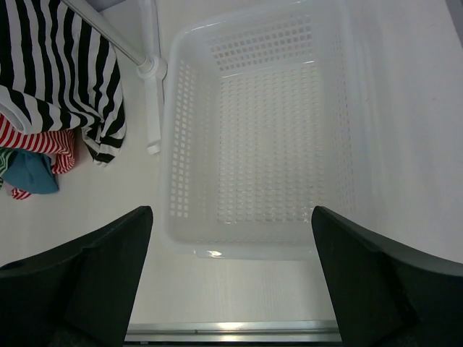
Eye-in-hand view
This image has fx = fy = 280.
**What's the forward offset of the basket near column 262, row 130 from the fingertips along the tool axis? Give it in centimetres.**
27.8cm ahead.

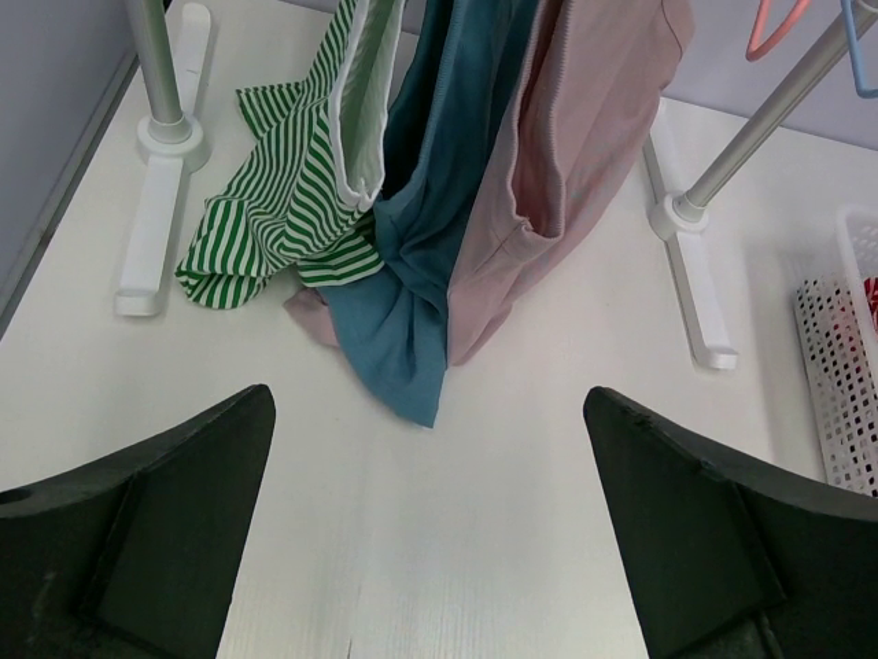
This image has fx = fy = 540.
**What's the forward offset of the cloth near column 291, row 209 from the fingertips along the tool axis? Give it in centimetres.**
18.2cm ahead.

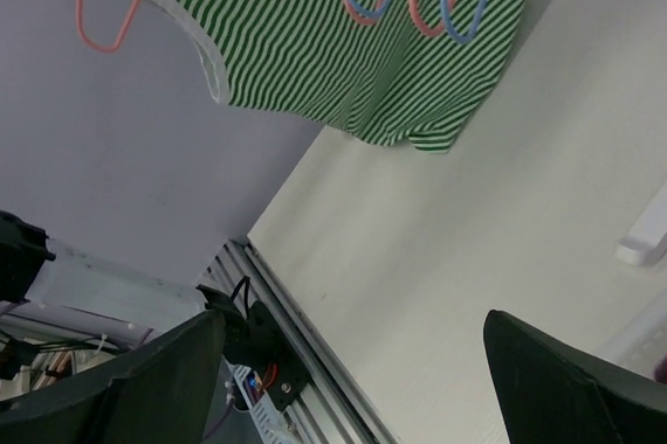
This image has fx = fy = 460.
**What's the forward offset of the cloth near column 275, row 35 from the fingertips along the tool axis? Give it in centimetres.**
37.2cm ahead.

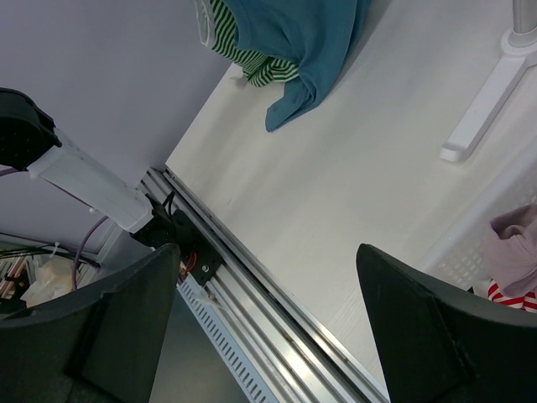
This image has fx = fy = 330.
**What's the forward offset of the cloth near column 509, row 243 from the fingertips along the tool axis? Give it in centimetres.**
7.3cm ahead.

